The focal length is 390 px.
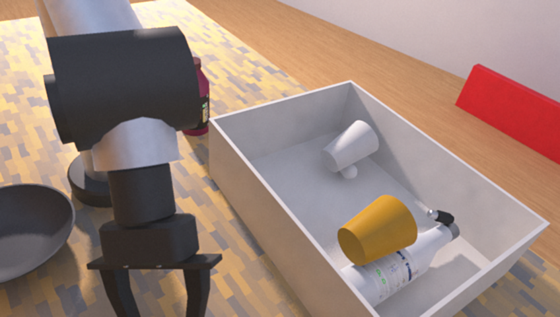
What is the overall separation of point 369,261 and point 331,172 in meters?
0.26

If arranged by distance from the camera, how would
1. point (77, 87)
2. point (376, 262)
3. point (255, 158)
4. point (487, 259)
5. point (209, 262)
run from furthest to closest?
point (255, 158), point (487, 259), point (376, 262), point (209, 262), point (77, 87)

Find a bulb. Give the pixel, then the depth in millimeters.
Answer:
[349, 172], 686 millimeters

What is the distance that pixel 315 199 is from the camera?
0.66 m

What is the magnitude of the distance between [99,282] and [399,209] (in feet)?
1.31

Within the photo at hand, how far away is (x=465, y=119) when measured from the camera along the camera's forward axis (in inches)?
86.41

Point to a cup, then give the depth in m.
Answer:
(378, 231), 0.471 m

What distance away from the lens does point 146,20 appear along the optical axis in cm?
112.6

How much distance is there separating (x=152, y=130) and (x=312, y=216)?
1.199 ft

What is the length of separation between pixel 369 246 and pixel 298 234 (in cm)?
8.6

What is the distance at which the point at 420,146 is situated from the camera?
2.118ft

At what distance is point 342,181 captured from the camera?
698 mm

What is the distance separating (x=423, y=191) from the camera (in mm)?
669

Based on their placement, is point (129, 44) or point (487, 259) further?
point (487, 259)

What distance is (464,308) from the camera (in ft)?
1.76

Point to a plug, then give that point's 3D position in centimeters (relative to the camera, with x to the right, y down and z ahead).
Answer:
(440, 216), at (24.0, 8.7, 57.7)

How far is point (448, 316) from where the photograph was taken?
1.635ft

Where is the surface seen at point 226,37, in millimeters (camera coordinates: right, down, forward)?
(-154, -346, 1101)

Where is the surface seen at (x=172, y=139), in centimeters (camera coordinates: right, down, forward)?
(-9.5, -1.7, 33.9)

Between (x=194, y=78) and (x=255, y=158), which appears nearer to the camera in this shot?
(x=194, y=78)
